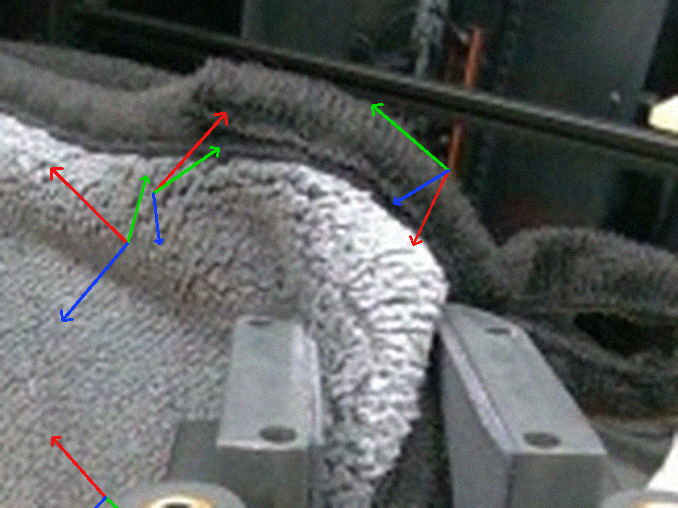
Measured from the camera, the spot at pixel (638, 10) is 142 cm away.
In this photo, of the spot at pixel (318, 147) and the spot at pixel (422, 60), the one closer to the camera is the spot at pixel (318, 147).
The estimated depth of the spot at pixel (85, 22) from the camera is 137 cm.
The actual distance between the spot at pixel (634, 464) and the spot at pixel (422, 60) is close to 93 cm.
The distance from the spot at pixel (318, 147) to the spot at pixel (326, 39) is 148 cm.
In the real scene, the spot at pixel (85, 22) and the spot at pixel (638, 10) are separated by 83 cm, point to point.
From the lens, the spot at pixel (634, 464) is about 172 cm away.
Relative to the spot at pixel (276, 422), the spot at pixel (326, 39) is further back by 147 cm.
